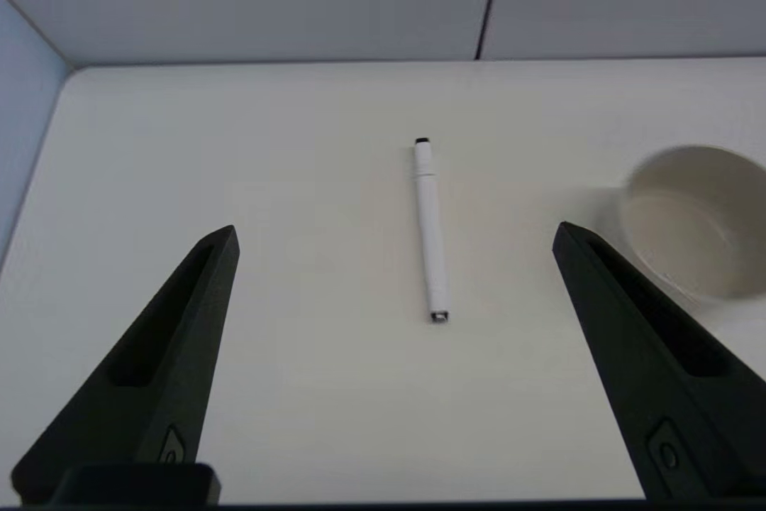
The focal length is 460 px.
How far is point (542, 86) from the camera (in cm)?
40.5
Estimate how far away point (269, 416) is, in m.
0.326
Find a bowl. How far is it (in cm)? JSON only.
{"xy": [711, 219], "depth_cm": 34.2}
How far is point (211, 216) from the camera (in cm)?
38.4
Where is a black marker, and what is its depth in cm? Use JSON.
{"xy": [432, 233], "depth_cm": 35.5}
